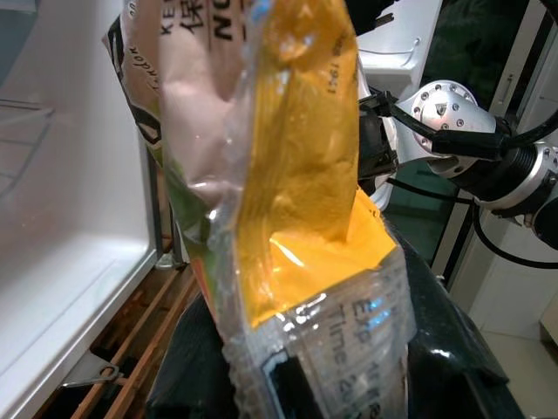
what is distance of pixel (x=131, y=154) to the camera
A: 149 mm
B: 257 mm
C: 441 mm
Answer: C
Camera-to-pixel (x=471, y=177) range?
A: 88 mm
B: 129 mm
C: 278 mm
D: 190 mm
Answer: C
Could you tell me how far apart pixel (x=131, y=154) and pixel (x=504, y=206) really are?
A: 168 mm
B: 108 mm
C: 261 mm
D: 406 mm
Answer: D
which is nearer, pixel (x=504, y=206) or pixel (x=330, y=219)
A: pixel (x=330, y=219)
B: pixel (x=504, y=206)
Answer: A
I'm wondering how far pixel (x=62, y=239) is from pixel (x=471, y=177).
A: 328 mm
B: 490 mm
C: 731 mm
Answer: B
